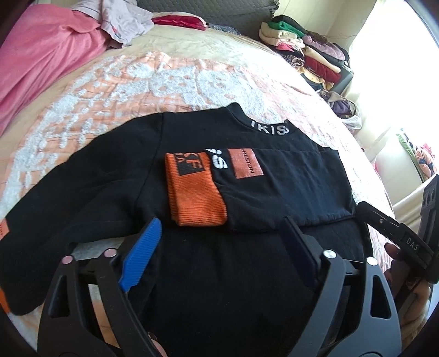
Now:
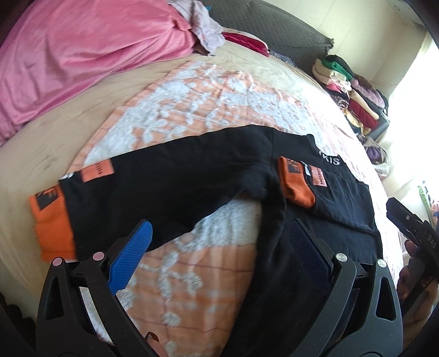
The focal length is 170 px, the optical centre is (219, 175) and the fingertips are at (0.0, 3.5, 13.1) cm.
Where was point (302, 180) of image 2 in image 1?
[206, 181]
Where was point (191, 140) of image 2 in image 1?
[55, 172]
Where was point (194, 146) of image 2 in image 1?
[57, 178]
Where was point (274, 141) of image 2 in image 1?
[164, 131]
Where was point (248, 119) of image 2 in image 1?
[135, 111]
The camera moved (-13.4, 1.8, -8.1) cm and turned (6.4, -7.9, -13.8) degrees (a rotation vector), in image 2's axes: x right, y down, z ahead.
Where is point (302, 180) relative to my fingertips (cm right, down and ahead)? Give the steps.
In image 1: (206, 181)
Lens distortion: too large to triangulate
Depth by eye ~ 26.3 cm
Right of the camera ~ 14.1 cm
Down from the camera ~ 0.8 cm
Offset = (right, down, depth) - fingertips = (14.1, 0.8, 26.3) - (0.0, 3.5, 13.1) = (14.1, -2.7, 13.2) cm
If I closed now, would that point be between the fingertips? no
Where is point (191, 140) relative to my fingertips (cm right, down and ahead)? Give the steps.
In image 1: (55, 172)
Lens distortion: too large to triangulate
Depth by eye ~ 24.5 cm
Right of the camera = (x - centre x) * depth / focal length = (191 - 219) * 24.5 / 170 = -4.0 cm
Down from the camera = (y - centre y) * depth / focal length = (140 - 175) * 24.5 / 170 = -5.0 cm
Offset = (right, down, depth) - fingertips = (-4.0, -5.0, 24.5) - (0.0, 3.5, 13.1) = (-4.0, -8.5, 11.4) cm
If I closed now, would that point be between the fingertips? no
